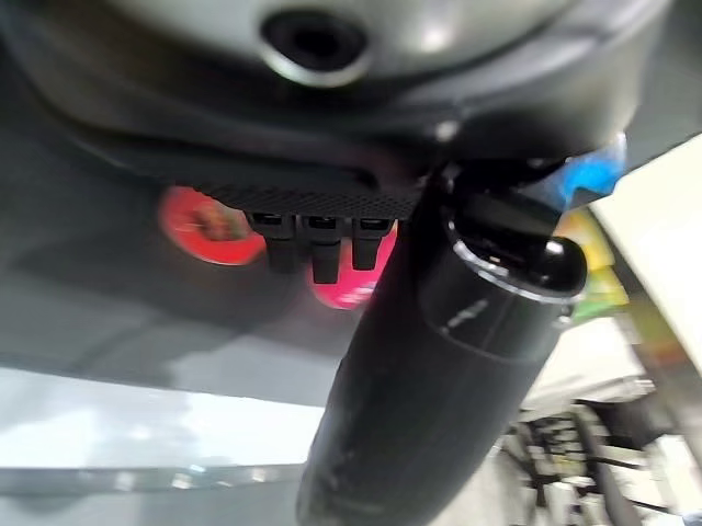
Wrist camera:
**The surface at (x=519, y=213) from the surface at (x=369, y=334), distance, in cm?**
3.6 centimetres

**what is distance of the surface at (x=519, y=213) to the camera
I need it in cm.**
5.6 centimetres

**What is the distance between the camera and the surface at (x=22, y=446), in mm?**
102 millimetres

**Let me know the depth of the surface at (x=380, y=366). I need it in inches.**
2.6 inches

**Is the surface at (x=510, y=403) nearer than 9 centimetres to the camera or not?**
yes

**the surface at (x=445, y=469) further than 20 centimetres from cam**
no

